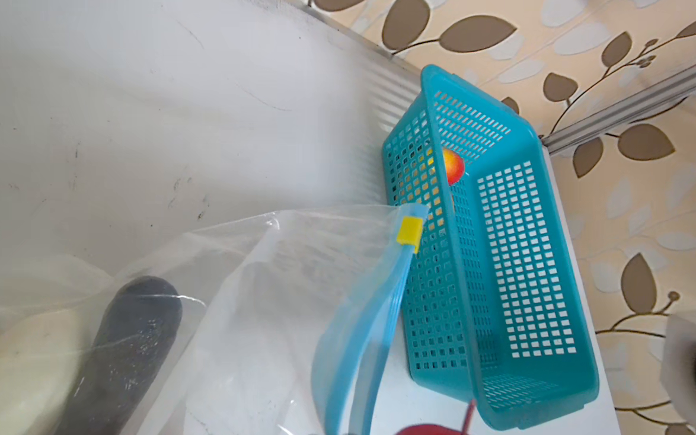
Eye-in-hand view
far object the point at (61, 232) vs the point at (360, 156):
the point at (360, 156)
the point at (558, 258) camera depth:
54.1 cm
z offset the point at (382, 44) from the point at (568, 342):
10.8 cm
the point at (558, 258) distance from the point at (61, 232):
55.4 cm
depth order the point at (398, 347) vs the point at (637, 167) - farther:
the point at (637, 167)
estimated 3D distance, the point at (398, 347) to the point at (637, 167):
71.2 cm
